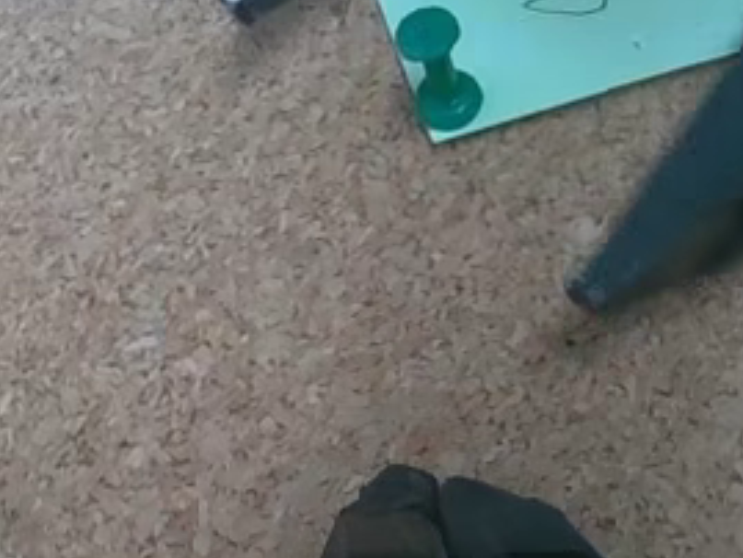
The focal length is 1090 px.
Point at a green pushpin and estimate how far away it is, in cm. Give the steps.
Location: (448, 100)
Edge pixels: (419, 9), (459, 129)
Apparent size = √((459 − 419)² + (129 − 9)²) = 126 px
Physical size ≈ 1.4 cm
Depth = focal length × physical size / apparent size = 1090 × 1.4 / 126 = 12.1 cm
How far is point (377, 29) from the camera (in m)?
0.131
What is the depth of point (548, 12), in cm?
12.8
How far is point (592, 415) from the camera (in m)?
0.107
